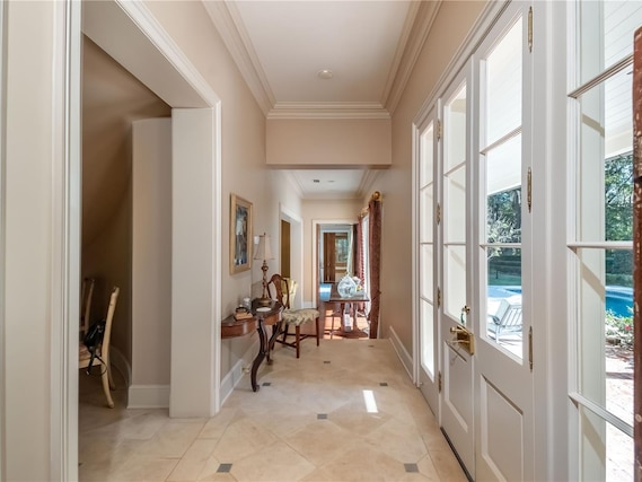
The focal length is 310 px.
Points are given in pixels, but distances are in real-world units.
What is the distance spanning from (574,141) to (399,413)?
6.87 feet

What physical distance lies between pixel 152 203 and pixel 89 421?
1648 millimetres

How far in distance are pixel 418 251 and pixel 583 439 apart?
1.84 meters

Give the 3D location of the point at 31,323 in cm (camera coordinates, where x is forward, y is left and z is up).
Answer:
(93, 84, -24)

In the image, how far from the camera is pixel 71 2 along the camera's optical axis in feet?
3.30

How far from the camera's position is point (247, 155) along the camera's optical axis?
3126 mm

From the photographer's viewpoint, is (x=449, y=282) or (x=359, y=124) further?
(x=359, y=124)

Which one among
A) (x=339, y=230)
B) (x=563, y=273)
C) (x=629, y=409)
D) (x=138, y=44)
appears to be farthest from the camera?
(x=339, y=230)

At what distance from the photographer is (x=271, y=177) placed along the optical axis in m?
4.52

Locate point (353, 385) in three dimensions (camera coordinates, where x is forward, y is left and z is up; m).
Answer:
(2.78, -0.30, -1.30)

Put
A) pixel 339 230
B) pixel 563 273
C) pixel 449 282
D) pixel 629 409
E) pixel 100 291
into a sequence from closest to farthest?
1. pixel 629 409
2. pixel 563 273
3. pixel 449 282
4. pixel 100 291
5. pixel 339 230

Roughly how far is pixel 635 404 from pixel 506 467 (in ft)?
3.31

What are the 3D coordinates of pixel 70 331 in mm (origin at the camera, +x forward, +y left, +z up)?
(1021, 800, -289)

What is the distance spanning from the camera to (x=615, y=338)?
804mm

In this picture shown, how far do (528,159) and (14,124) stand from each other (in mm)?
1627

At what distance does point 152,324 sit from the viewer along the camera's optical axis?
2504 millimetres

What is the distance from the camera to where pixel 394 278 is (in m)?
3.64

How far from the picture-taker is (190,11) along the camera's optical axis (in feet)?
6.19

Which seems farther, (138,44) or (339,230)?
(339,230)

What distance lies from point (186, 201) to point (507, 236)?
206cm

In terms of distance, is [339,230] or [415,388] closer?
[415,388]

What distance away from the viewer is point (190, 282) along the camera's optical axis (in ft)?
7.55

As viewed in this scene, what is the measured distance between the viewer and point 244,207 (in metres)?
2.99
